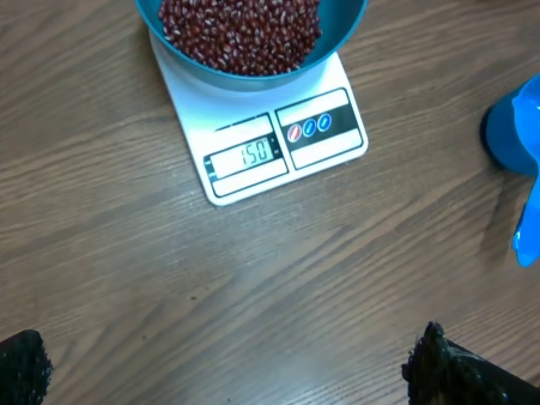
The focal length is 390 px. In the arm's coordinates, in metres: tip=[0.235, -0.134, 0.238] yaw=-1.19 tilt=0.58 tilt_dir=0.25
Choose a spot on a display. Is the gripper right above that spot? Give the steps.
Display: at (246, 156)
Where the gripper would land: (210, 287)
Offset right in the picture ≈ 0.028 m
Offset up in the picture ≈ 0.114 m
Picture right, in the arm's axes = (cos(yaw), sin(yaw)) = (cos(-1.19), sin(-1.19)) = (0.372, -0.928)
Picture up, in the arm's axes = (-sin(yaw), cos(yaw)) = (0.928, 0.372)
Move = offset right · picture right + offset up · picture up = 0.028 · (0.372, -0.928) + 0.114 · (0.928, 0.372) = (0.116, 0.016) m
Goal = tip + move = (0.235, -0.134) + (0.116, 0.016) = (0.351, -0.118) m
Distance to move = √(0.116² + 0.016²) = 0.117 m
Lined up (within 0.02 m)? 0.117 ≥ 0.02, so no
